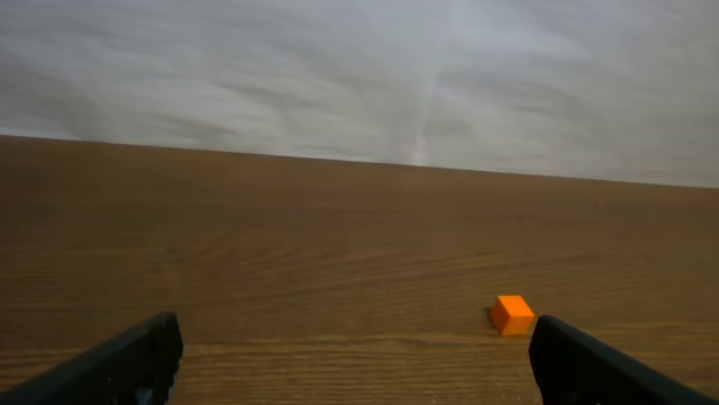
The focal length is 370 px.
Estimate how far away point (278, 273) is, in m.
0.373
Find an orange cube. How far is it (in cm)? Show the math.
Pixel: (512, 315)
Edges: (512, 296), (512, 334)
Apparent span = 334 - 296 = 38 px
Physical span ≈ 3.5 cm
Distance = focal length * physical span / apparent span = 370 * 3.5 / 38 = 34.1 cm
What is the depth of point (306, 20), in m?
0.534
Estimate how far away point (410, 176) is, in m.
0.644
